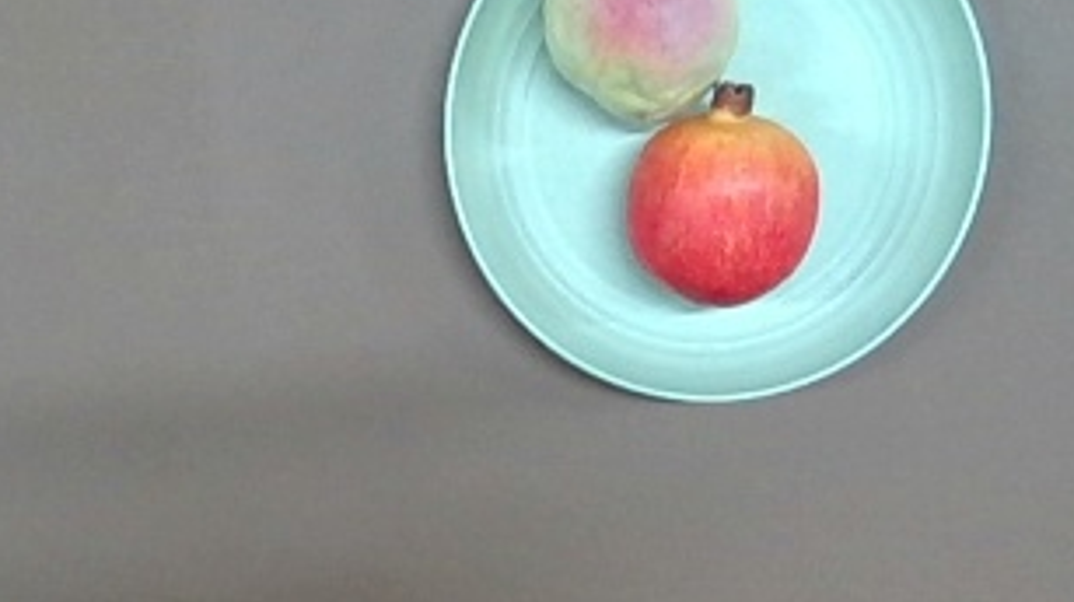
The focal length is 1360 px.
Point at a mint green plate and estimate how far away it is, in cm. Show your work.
Pixel: (858, 54)
Edges: (446, 122), (988, 122)
Size in pixels = 988 − 446 = 542 px
Actual size ≈ 22.6 cm
Distance from the camera = focal length × actual size ÷ size in pixels = 1360 × 22.6 ÷ 542 = 56.7 cm
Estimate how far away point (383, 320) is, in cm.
59.7
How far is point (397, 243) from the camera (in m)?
0.59
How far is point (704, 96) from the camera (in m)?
0.55
